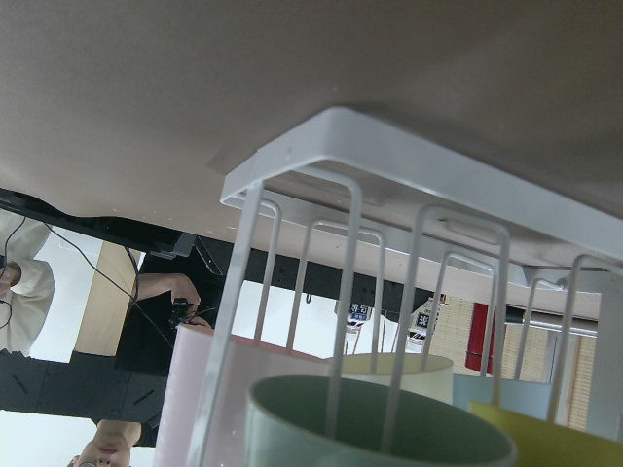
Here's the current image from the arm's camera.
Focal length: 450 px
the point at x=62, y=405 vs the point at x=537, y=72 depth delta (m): 0.968
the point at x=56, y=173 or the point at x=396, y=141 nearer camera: point at x=396, y=141
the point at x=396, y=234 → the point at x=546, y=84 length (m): 0.185
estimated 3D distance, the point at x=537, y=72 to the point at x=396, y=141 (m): 0.042
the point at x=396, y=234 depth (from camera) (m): 0.273
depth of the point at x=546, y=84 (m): 0.091
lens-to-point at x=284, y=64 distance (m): 0.105
